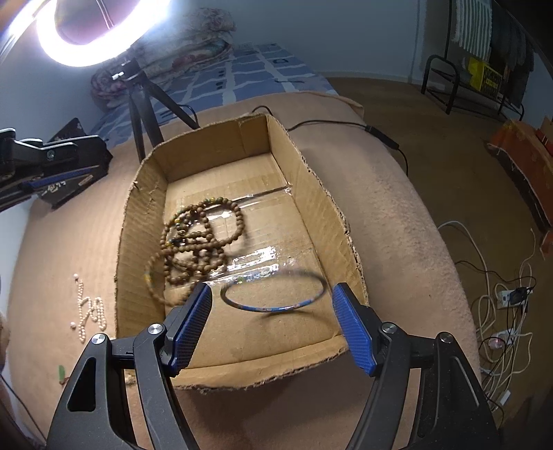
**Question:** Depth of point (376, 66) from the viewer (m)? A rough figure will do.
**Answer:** about 1.14 m

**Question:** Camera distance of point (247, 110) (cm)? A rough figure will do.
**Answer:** about 36 cm

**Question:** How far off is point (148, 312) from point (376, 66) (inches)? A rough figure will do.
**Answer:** about 75 in

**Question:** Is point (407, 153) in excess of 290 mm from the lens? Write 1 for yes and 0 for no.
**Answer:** 1

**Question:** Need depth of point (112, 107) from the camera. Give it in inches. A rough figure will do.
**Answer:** about 28 in

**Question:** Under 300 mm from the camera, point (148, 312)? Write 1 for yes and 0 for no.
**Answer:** 1

